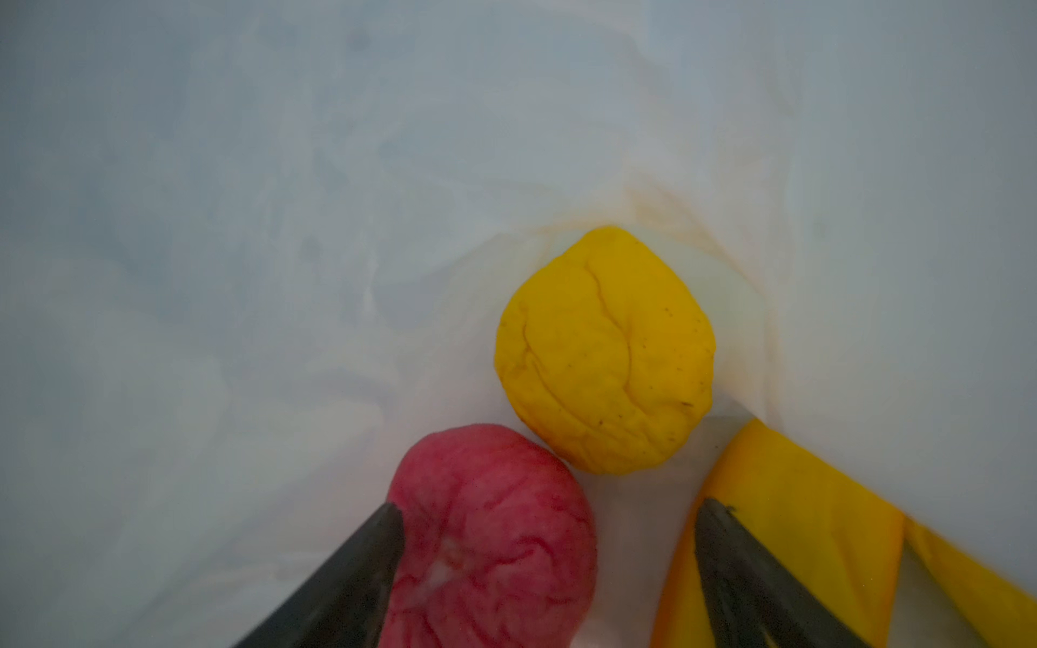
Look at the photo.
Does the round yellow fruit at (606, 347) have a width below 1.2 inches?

No.

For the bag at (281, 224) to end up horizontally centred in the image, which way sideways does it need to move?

Right.

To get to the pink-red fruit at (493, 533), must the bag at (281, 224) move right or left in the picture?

Right.

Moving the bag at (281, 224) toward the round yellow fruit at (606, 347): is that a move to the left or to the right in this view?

Right.

